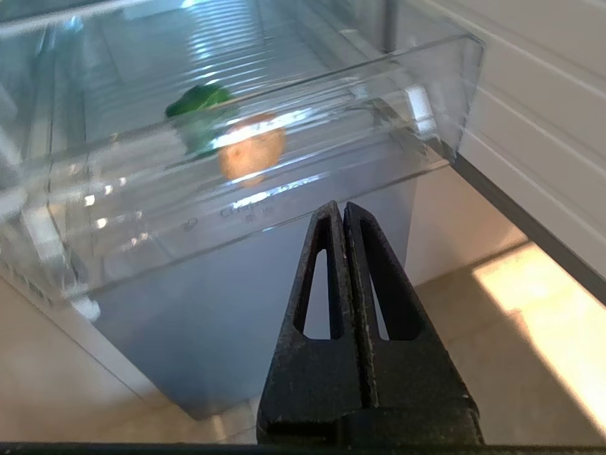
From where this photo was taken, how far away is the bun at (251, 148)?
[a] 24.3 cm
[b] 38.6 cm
[b]
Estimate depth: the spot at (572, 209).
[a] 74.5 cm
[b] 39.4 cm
[b]
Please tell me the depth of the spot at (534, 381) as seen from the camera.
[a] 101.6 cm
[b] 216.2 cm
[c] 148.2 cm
[a]
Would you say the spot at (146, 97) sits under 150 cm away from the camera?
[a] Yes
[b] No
[a]
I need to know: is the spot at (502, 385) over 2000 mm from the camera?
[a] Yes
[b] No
[b]
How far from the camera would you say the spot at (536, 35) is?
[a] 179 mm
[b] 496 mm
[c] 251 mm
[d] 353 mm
[d]
